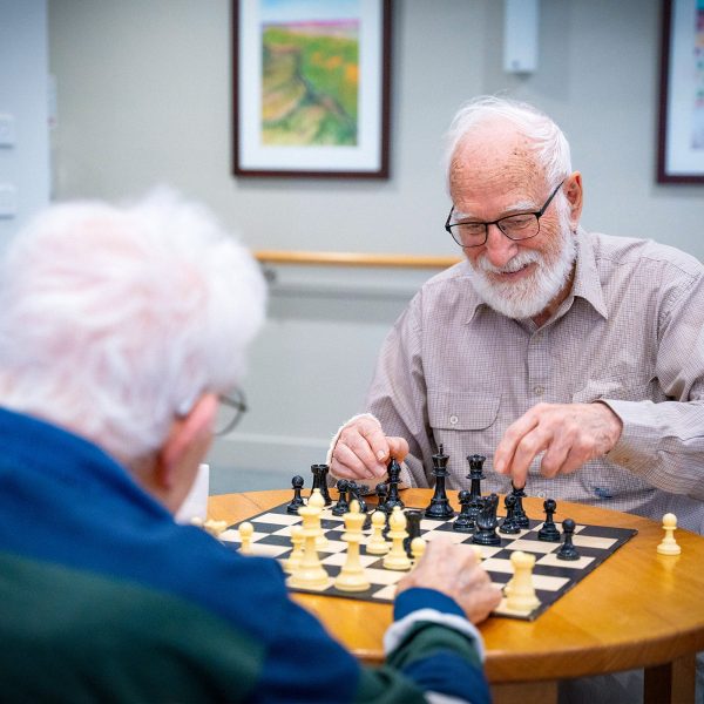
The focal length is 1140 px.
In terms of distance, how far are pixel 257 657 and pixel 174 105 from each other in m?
5.28

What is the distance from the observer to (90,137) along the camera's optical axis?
630cm

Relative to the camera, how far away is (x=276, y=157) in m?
5.89

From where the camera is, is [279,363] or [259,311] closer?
[259,311]

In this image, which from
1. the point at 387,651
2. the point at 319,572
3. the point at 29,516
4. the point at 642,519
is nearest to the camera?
the point at 29,516

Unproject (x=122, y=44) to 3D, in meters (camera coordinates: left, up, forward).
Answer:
(1.25, 1.67, 6.17)

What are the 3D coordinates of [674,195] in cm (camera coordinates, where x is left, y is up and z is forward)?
(-151, 73, 532)

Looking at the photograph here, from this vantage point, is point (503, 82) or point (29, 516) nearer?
point (29, 516)

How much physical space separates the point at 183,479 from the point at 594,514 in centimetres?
135

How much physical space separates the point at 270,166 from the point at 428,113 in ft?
2.89

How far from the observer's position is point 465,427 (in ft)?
9.18

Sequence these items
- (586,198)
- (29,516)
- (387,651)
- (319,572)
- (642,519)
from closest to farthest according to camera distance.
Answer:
1. (29,516)
2. (387,651)
3. (319,572)
4. (642,519)
5. (586,198)

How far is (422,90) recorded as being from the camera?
5617 mm

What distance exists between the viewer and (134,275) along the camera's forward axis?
1170 mm

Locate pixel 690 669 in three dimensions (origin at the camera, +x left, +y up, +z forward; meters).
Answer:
(-0.61, -0.57, 2.04)

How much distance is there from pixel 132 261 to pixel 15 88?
4.31 m

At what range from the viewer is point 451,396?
9.30ft

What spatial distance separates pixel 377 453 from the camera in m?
2.54

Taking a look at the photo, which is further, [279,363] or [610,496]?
[279,363]

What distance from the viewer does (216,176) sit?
19.9ft

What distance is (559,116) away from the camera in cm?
539

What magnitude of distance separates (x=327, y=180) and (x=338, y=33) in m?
0.73

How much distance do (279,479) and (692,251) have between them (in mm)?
2342
